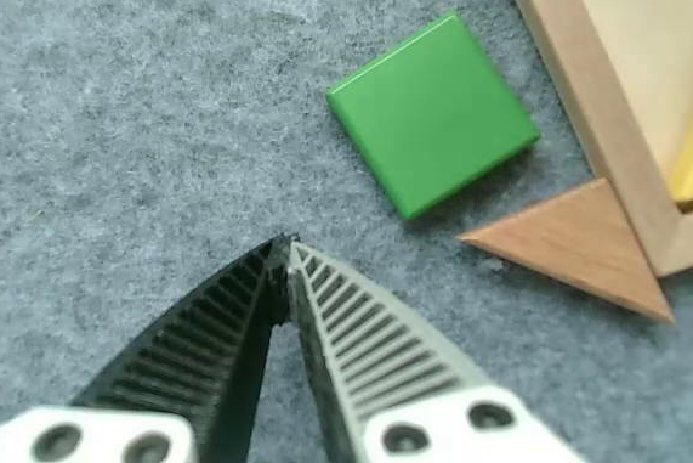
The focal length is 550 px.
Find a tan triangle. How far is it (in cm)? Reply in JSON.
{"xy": [574, 237], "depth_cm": 11.7}
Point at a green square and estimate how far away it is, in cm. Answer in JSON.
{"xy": [431, 117], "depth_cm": 12.2}
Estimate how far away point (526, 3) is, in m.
0.124
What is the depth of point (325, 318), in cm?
9.8
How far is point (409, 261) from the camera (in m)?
0.130
